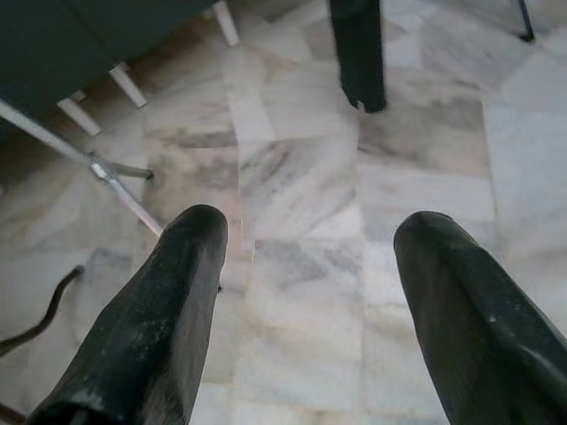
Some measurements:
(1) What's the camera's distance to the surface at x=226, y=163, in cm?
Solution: 102.4 centimetres
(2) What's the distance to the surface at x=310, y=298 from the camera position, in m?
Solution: 0.782 metres
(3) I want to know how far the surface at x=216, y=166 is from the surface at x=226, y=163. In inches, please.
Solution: 1.2 inches
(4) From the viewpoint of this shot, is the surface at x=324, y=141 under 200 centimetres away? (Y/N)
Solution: Y
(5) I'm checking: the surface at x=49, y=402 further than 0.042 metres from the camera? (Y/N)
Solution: Y
